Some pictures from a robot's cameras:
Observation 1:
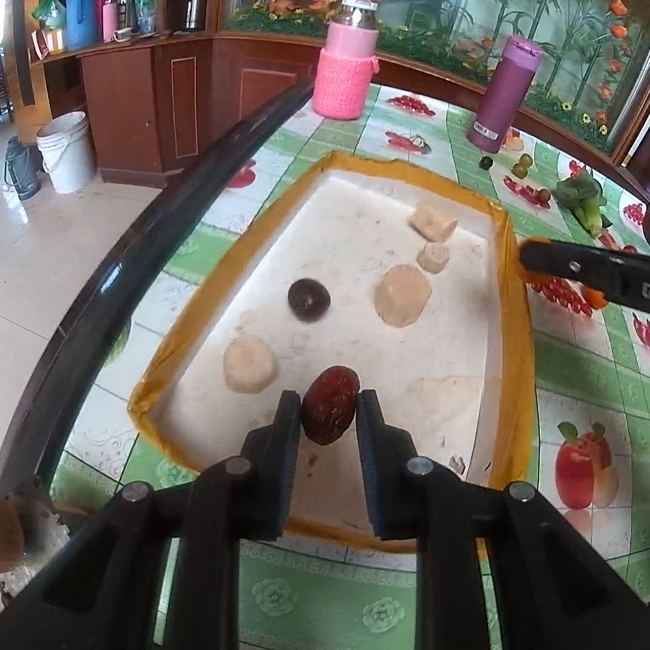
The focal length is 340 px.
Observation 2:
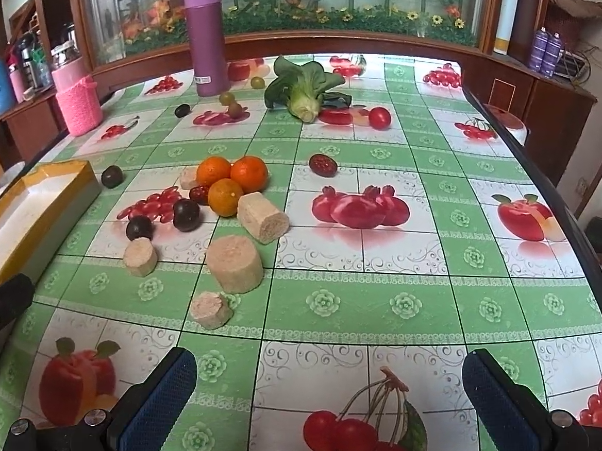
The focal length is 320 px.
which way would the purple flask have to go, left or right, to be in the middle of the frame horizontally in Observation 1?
left

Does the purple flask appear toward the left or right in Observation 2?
left

